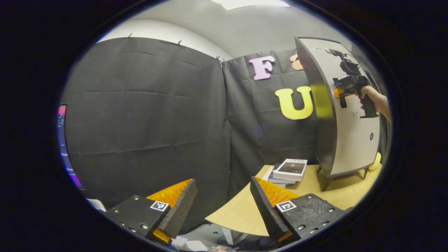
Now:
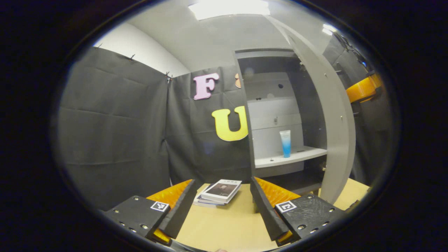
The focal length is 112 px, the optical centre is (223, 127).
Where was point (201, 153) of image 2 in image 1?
[265, 132]
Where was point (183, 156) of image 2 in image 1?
[246, 136]
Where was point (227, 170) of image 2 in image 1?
[291, 150]
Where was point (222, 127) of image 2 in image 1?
[286, 105]
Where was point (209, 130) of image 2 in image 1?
[273, 109]
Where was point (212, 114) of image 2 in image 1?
[276, 93]
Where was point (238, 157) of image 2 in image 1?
[301, 136]
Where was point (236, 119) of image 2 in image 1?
[300, 99]
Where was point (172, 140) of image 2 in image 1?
[234, 120]
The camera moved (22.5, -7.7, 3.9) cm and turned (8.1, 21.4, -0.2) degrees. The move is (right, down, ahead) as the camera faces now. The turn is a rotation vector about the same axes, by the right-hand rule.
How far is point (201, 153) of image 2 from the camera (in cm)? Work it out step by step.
Same point in image 1: (265, 132)
Lens distortion: too large to triangulate
Depth ≈ 104.3 cm
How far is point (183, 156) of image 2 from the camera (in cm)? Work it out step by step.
Same point in image 1: (246, 136)
Lens distortion: too large to triangulate
Depth ≈ 107.0 cm
